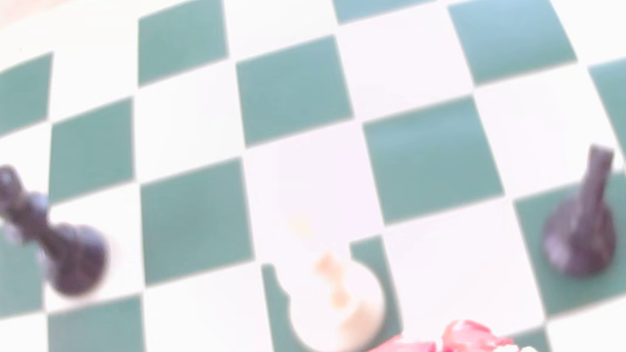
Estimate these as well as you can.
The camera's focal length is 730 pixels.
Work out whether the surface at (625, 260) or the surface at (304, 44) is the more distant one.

surface at (304, 44)

